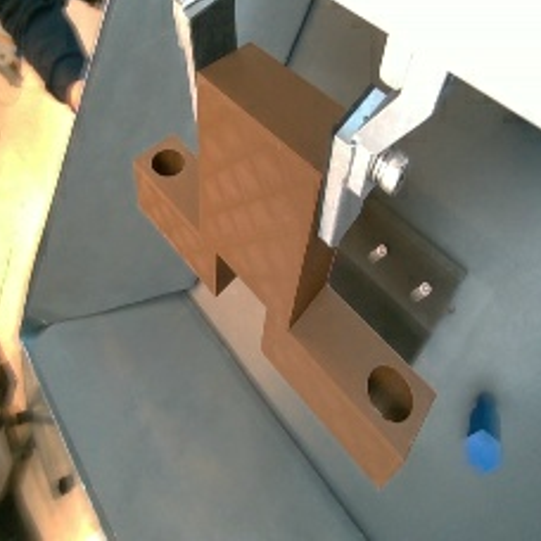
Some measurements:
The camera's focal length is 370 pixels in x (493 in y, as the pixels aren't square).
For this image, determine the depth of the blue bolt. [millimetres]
255mm, roughly.
